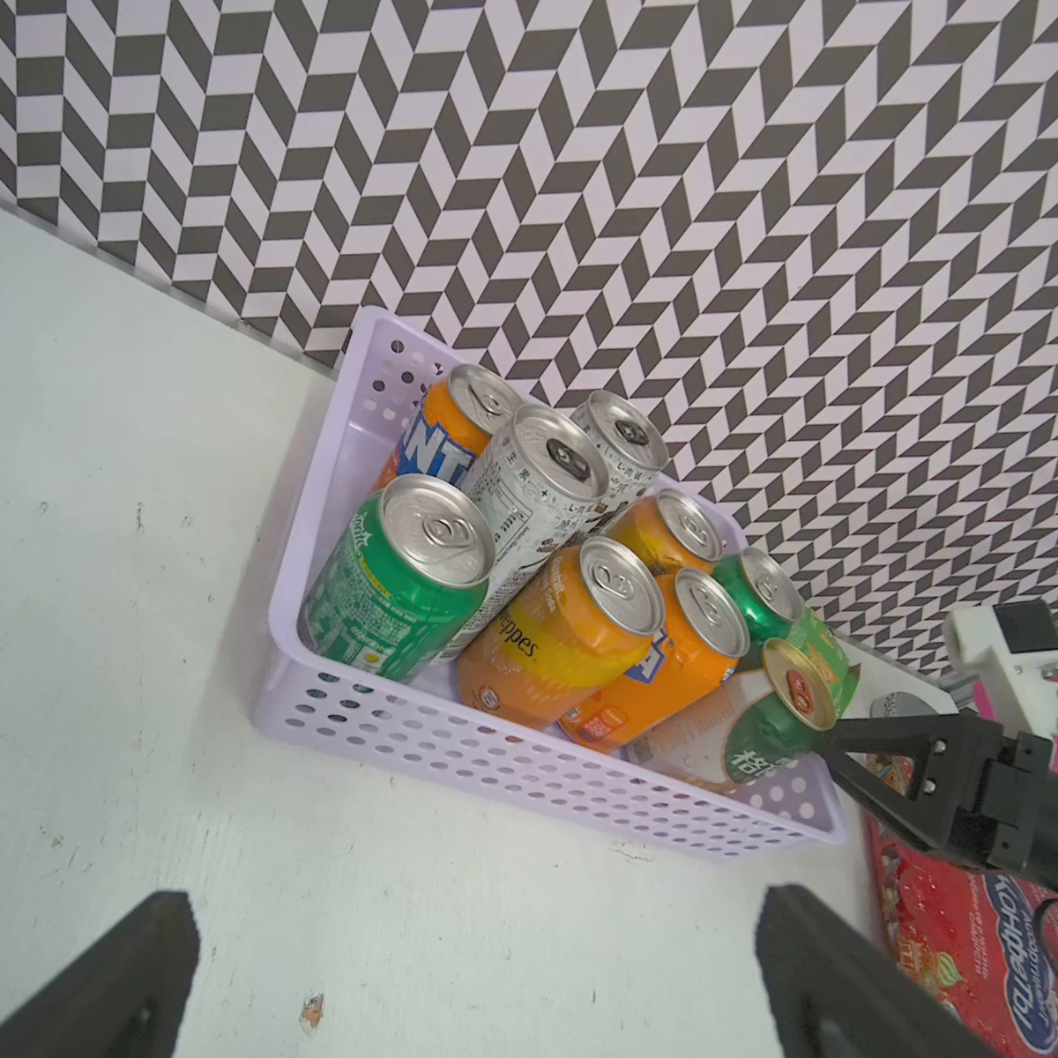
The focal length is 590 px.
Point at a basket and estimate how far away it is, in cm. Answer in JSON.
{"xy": [331, 707], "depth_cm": 26.3}
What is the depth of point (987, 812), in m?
0.302
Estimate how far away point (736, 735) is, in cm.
33.7
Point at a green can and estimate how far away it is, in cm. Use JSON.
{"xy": [395, 592], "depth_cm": 24.9}
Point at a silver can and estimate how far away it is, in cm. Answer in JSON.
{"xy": [536, 482], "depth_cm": 27.3}
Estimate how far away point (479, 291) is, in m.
0.429
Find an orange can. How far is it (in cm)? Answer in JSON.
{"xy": [577, 626], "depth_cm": 29.4}
